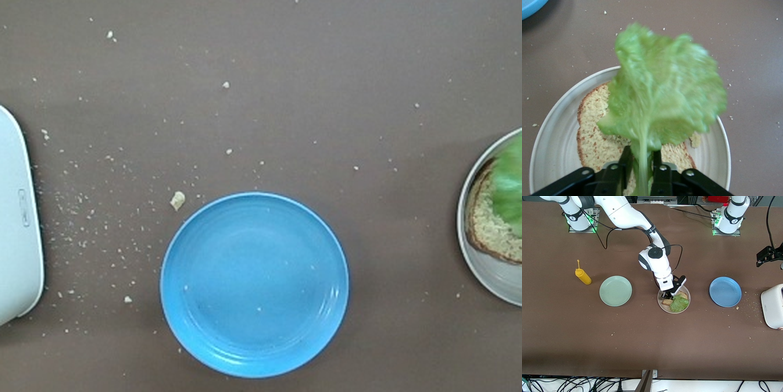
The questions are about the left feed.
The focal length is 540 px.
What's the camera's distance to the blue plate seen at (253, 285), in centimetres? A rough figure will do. About 59 centimetres.
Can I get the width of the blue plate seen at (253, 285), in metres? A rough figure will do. Something like 0.20 metres.
